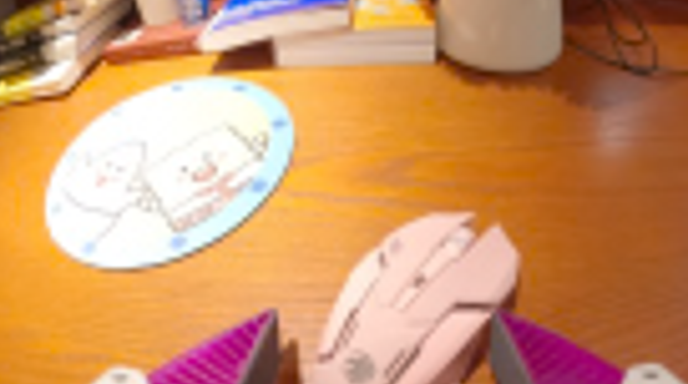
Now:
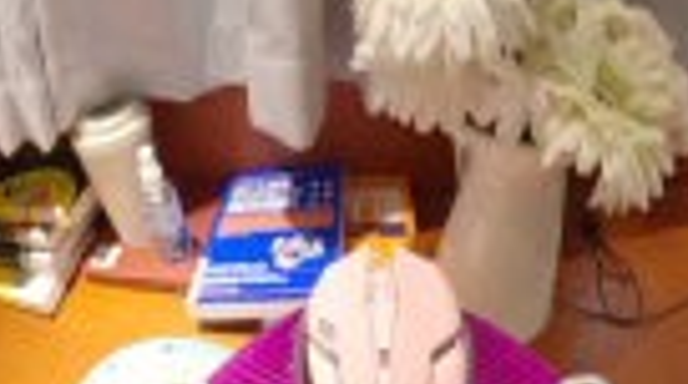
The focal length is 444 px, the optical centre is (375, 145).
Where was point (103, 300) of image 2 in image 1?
[119, 74]
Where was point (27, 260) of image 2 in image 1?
[51, 50]
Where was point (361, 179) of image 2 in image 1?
out of view
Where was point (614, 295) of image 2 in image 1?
[630, 54]
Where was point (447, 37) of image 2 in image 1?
out of view
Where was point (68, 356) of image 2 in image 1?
[75, 118]
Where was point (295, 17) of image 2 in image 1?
out of view
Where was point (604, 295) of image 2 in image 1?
[619, 52]
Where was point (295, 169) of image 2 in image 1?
out of view
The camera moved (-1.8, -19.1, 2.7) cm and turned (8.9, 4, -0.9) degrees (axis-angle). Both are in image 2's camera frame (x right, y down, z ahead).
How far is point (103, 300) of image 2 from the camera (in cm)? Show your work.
Same point in image 1: (119, 74)
Lens distortion: too large to triangulate
Estimated depth ≈ 39.9 cm
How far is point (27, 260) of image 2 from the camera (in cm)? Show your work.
Same point in image 1: (51, 50)
Lens distortion: too large to triangulate
Estimated depth ≈ 37.5 cm
